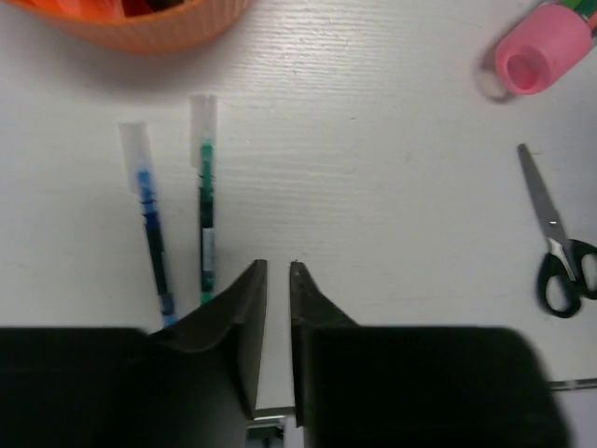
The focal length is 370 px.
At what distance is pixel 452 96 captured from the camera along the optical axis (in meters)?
0.250

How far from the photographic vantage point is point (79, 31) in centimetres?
13.8

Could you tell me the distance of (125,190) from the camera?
0.232m

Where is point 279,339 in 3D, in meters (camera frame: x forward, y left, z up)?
(0.279, 0.009, -0.085)

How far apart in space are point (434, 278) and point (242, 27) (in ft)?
0.735

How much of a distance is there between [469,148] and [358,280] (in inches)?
4.91

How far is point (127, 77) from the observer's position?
21.5cm

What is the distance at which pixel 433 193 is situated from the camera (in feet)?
0.876

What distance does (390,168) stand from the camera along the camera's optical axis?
10.09 inches

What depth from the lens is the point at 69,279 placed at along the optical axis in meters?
0.241

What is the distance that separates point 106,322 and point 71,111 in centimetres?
14.0

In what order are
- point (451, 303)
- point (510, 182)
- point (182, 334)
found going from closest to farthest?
point (182, 334), point (510, 182), point (451, 303)

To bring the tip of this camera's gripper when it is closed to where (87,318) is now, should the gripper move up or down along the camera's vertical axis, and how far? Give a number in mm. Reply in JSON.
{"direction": "down", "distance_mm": 46}

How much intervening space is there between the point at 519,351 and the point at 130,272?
0.251 m

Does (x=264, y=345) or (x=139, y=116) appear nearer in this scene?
(x=139, y=116)

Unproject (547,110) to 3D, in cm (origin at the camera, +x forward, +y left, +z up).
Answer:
(26.4, -18.6, 8.5)

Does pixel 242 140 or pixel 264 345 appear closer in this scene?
pixel 242 140

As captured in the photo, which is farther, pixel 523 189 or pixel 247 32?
pixel 523 189

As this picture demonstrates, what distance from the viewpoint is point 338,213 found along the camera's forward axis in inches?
10.20

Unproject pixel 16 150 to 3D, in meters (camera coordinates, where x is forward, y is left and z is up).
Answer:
(0.216, 0.164, 0.046)

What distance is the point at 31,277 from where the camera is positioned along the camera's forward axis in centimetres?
23.7

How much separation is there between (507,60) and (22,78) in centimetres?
28.9

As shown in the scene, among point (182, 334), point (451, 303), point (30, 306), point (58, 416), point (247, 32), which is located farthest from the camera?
point (451, 303)

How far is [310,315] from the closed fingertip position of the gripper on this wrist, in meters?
0.062

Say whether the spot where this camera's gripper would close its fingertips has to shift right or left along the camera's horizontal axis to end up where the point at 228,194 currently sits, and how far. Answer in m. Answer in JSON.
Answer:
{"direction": "left", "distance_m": 0.037}

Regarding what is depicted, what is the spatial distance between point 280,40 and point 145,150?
10.8 cm

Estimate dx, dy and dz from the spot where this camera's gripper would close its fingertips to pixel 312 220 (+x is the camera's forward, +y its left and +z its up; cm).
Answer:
(10.8, -2.0, 2.2)
